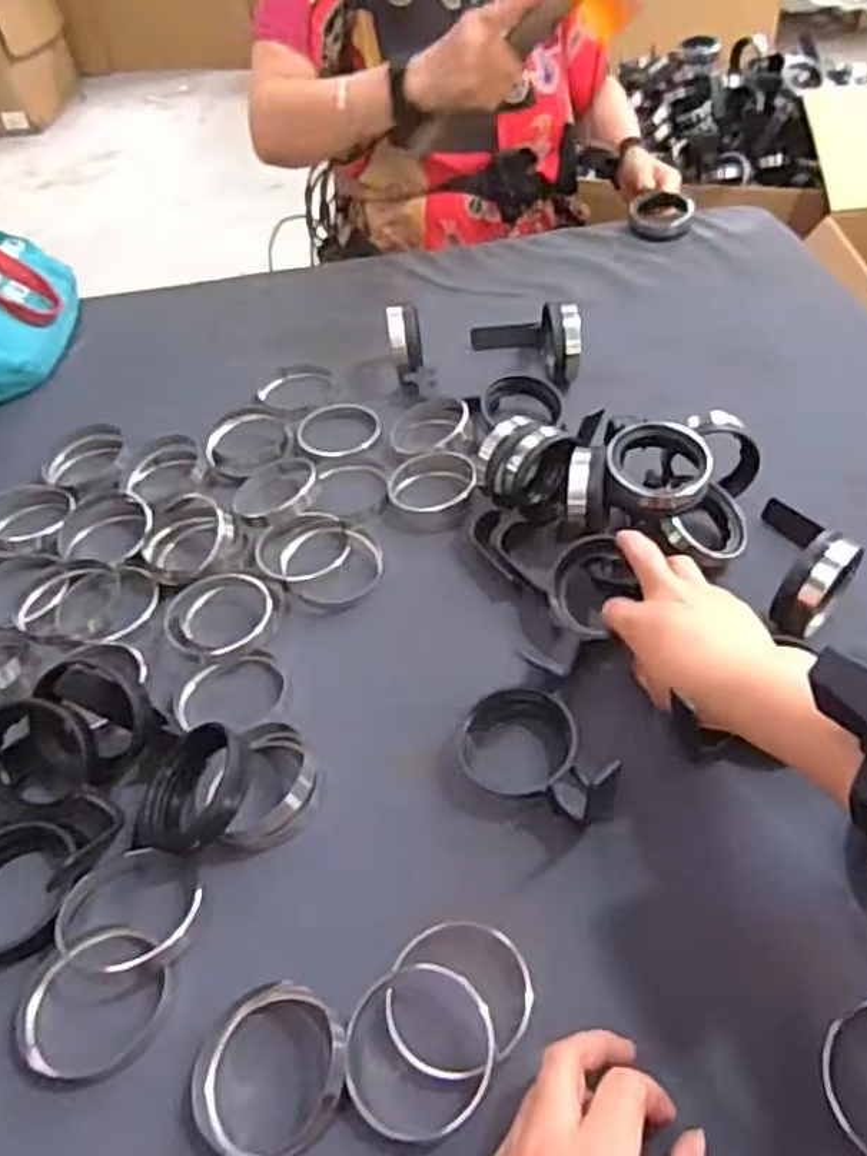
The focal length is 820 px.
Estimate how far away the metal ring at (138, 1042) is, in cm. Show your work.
Endpoints: (18, 1006), (168, 1006)
True size ≈ 7.8 cm
Size in the image = 168 - 18 = 150 px
Distance = focal length · true size / size in the image = 820 · 7.8 / 150 = 42.6 cm
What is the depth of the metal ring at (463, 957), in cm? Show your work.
Endpoints: (457, 920), (457, 1082)
True size ≈ 8.1 cm
Size in the image = 1082 - 920 = 162 px
Distance = focal length · true size / size in the image = 820 · 8.1 / 162 = 41.0 cm
